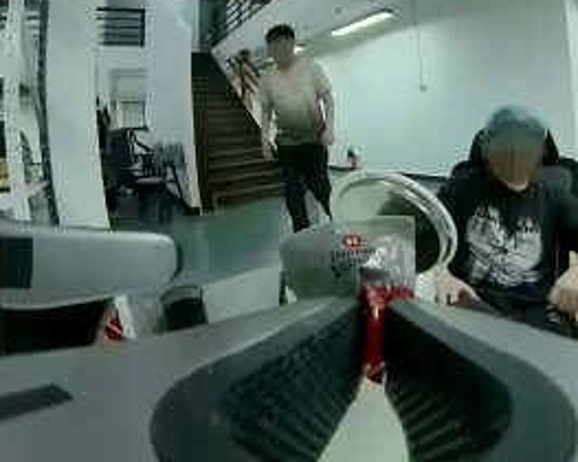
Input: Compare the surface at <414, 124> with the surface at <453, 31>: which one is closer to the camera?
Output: surface at <453, 31>
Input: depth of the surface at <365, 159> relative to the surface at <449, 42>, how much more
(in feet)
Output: 6.2
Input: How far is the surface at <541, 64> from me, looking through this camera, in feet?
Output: 7.6
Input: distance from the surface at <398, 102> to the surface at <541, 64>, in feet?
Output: 6.8
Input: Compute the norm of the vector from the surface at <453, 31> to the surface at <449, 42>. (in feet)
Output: 0.5
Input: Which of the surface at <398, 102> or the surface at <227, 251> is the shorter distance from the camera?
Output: surface at <227, 251>
